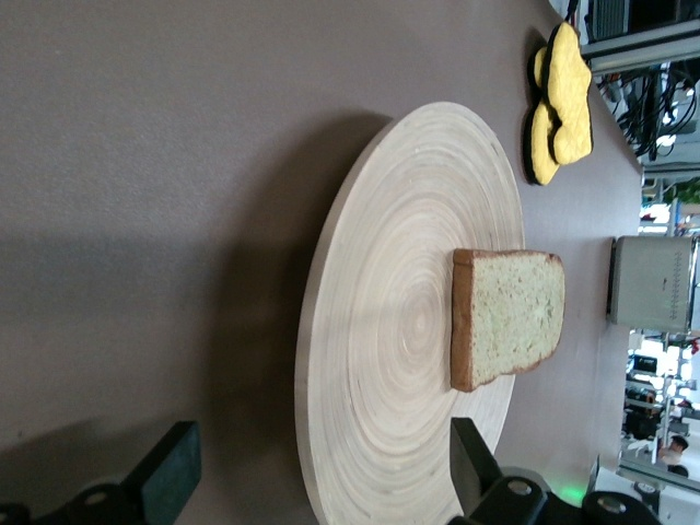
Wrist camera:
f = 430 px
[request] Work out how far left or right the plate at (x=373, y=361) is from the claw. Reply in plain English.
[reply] The lateral offset of the plate at (x=373, y=361) from the gripper fingertips is 2.3 cm to the right.
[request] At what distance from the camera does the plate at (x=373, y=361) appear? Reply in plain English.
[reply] The camera is separated from the plate at (x=373, y=361) by 26.5 cm.
